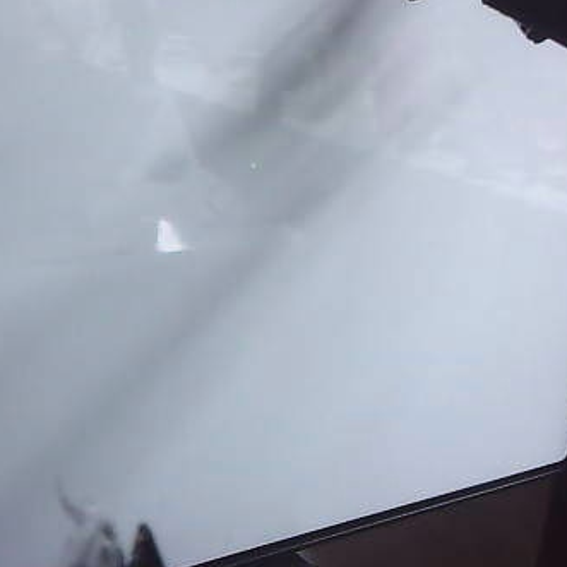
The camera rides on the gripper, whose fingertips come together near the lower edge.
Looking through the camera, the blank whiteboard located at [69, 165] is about 48.1 cm away.
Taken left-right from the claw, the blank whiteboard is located 7.3 cm left.
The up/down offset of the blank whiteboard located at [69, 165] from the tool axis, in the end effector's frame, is 11.1 cm down.
